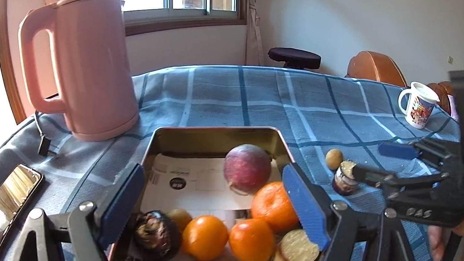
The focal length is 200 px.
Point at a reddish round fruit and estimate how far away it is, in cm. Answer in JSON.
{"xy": [247, 168], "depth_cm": 17.9}
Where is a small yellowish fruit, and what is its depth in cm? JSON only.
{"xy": [179, 217], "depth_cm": 14.4}
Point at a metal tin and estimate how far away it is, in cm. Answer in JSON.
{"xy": [215, 131], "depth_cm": 23.5}
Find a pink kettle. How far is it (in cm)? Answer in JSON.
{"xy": [89, 72], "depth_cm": 24.8}
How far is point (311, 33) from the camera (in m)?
2.110
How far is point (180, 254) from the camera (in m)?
0.134
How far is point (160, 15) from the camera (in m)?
1.251
